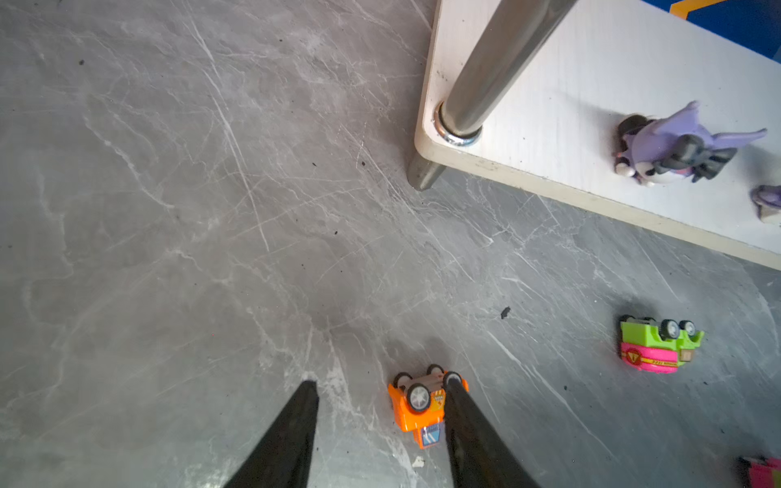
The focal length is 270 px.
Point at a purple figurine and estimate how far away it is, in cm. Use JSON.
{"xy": [671, 149], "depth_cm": 14.6}
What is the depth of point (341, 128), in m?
0.220
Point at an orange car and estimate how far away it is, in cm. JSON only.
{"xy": [416, 393], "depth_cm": 15.2}
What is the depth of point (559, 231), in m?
0.238
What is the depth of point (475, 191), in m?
0.231
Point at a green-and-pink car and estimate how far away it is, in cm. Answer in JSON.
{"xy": [657, 346], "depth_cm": 20.1}
